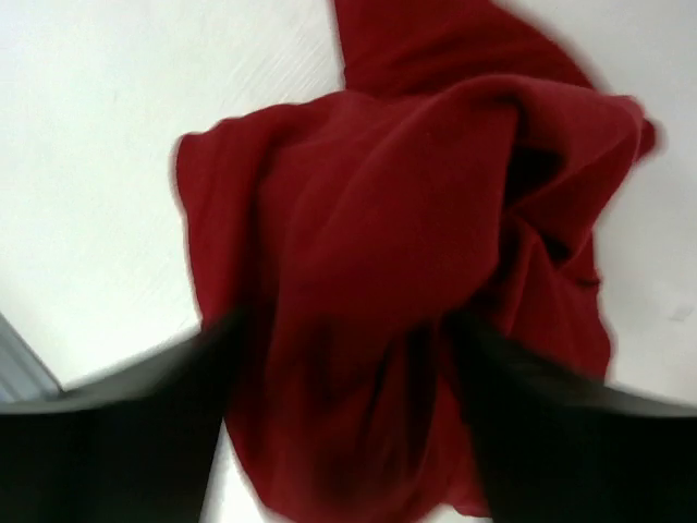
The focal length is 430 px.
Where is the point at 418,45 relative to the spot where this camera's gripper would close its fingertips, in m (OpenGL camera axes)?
(0.044, 0.154, -0.110)

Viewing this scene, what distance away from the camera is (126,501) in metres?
0.077

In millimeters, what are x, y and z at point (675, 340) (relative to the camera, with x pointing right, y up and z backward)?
(204, -46, -263)

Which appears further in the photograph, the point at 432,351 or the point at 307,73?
the point at 307,73

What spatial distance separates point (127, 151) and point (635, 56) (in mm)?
348

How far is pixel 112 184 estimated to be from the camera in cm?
33.1

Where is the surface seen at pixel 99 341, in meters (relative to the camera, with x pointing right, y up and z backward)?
(-0.213, -0.063, -0.358)

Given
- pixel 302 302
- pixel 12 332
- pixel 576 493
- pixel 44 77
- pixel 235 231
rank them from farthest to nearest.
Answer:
pixel 12 332
pixel 44 77
pixel 235 231
pixel 302 302
pixel 576 493

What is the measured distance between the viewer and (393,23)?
26.0 cm

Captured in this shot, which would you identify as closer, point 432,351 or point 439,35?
point 432,351

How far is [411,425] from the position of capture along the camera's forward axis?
13.1 cm

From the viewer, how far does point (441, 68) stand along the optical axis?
0.849 feet

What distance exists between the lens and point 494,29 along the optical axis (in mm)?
252

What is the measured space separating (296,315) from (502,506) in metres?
0.071

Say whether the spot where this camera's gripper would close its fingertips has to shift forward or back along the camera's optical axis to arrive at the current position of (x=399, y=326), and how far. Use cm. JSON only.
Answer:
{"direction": "back", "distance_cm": 2.7}

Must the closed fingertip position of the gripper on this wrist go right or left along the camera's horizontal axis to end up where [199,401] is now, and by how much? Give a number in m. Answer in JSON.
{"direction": "left", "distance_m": 0.038}

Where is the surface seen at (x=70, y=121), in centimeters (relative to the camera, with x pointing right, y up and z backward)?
(-22.0, 11.5, -33.1)

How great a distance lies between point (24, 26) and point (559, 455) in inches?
17.39

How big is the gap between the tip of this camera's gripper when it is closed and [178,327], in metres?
0.235

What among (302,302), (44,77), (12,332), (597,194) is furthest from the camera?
(12,332)

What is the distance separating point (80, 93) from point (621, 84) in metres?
0.378

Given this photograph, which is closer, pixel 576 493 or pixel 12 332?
pixel 576 493

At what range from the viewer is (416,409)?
0.430 ft

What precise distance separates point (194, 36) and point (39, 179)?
178mm

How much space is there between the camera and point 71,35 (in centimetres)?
31.9

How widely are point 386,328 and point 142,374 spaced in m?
0.063

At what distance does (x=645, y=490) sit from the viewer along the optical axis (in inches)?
2.26
